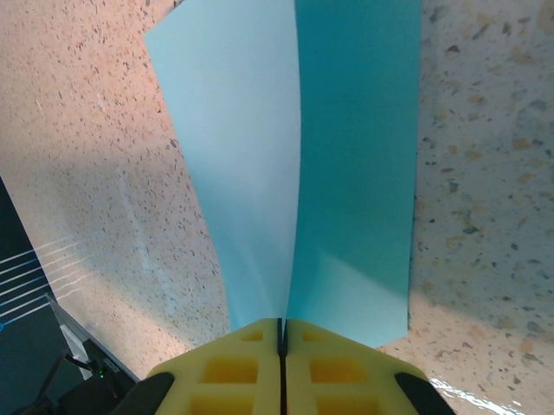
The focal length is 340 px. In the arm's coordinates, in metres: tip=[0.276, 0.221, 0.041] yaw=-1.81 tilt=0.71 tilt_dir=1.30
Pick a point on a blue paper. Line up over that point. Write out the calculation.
Blue paper: pixel (223, 55)
Spot straight below the gripper: (341, 284)
Error right in the picture ≈ -0.053 m
Error up in the picture ≈ 0.070 m
Picture right, in the arm's axes = (cos(yaw), sin(yaw)) = (cos(-1.81), sin(-1.81)) = (-0.237, -0.972)
Picture up, in the arm's axes = (-sin(yaw), cos(yaw)) = (0.972, -0.237)
Move = error right × picture right + error up × picture up = -0.053 × (-0.237, -0.972) + 0.070 × (0.972, -0.237) = (0.081, 0.035) m
Target = tip + move = (0.276, 0.221) + (0.081, 0.035) = (0.357, 0.256) m
Distance to move = √(0.081² + 0.035²) = 0.088 m
Lined up before moving (within 0.02 m)? 0.088 ≥ 0.02, so no
